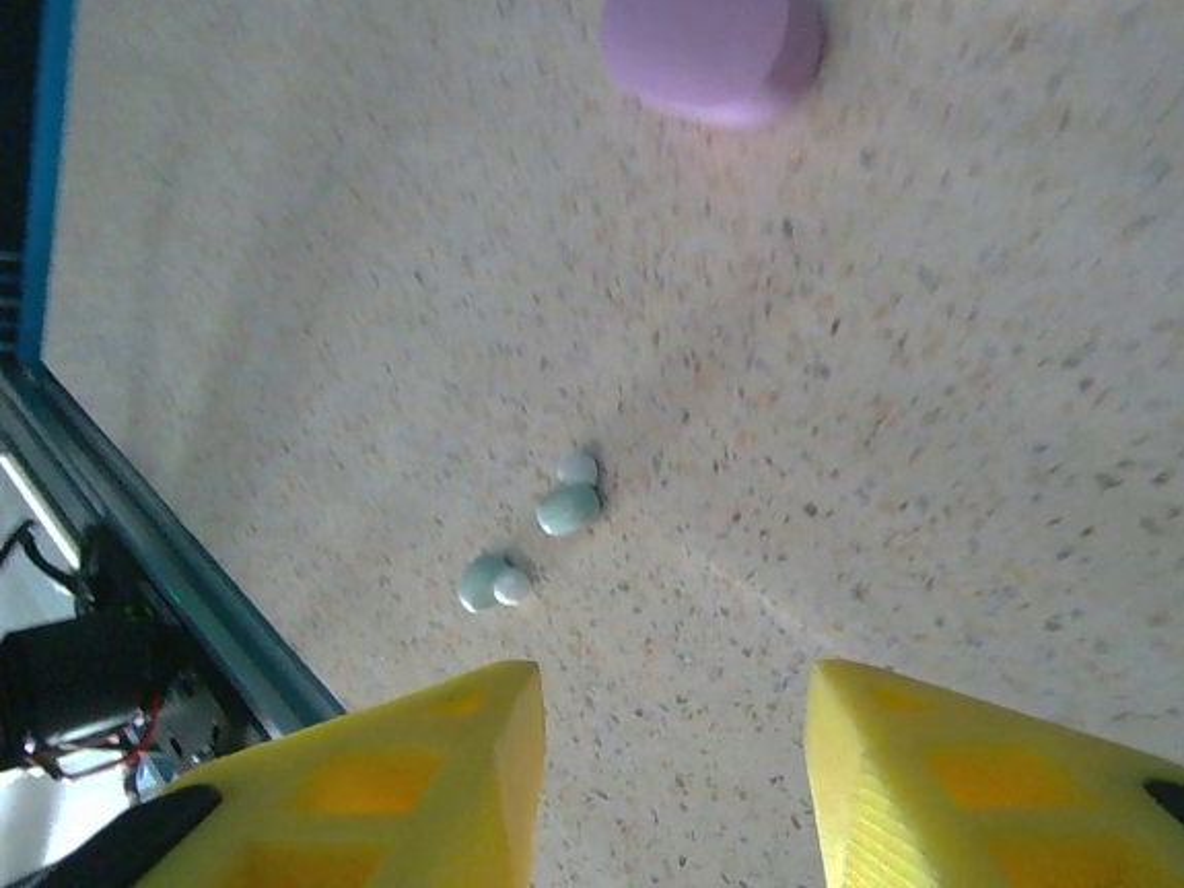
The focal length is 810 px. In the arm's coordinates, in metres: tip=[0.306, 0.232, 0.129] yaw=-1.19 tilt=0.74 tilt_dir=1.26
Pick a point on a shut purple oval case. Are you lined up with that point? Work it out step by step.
Shut purple oval case: at (711, 27)
Where the gripper would land, going straight down: (965, 540)
Offset right in the image ≈ -0.051 m
Offset up in the image ≈ 0.124 m
Image right, in the arm's axes = (cos(yaw), sin(yaw)) = (cos(-1.19), sin(-1.19)) = (0.372, -0.928)
Image up, in the arm's axes = (-sin(yaw), cos(yaw)) = (0.928, 0.372)
Move = offset right × image right + offset up × image up = -0.051 × (0.372, -0.928) + 0.124 × (0.928, 0.372) = (0.096, 0.093) m
Goal = tip + move = (0.306, 0.232) + (0.096, 0.093) = (0.402, 0.325) m
Length of the move = √(0.096² + 0.093²) = 0.134 m
Lined up (within 0.02 m)? 0.134 ≥ 0.02, so no
